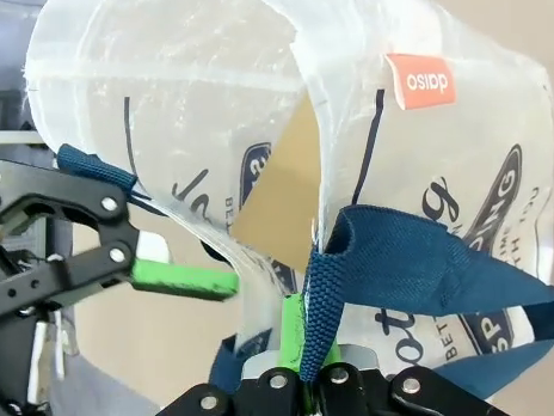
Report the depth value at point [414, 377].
About 9.9cm
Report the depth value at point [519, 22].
About 32.5cm
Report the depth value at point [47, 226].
About 202.9cm
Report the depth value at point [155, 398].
About 57.5cm
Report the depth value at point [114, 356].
About 61.8cm
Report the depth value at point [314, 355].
About 10.5cm
